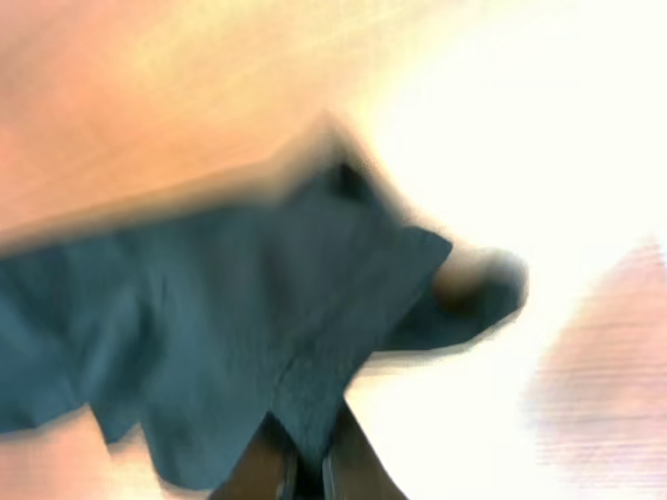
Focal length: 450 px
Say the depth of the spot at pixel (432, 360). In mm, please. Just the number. 322
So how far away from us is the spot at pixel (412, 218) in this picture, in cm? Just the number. 32.5
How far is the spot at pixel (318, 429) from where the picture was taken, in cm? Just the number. 7.3
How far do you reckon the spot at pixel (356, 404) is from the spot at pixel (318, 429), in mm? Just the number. 288
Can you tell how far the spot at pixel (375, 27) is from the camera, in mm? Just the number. 333
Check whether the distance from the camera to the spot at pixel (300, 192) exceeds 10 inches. Yes.
